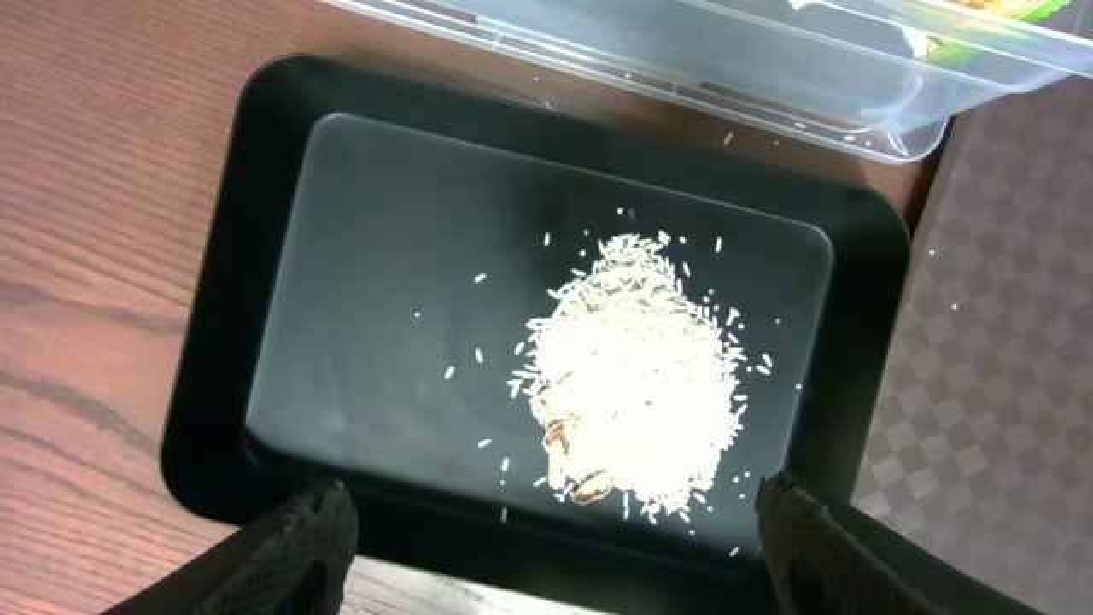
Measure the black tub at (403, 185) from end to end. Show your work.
Physical size ≈ 27.1 cm
Edge pixels: (201, 274), (866, 429)
Size in pixels = √((866 - 201)² + (429 - 274)²) = 683 px
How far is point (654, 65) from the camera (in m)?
0.244
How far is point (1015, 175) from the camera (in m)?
0.253
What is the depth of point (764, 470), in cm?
25.6
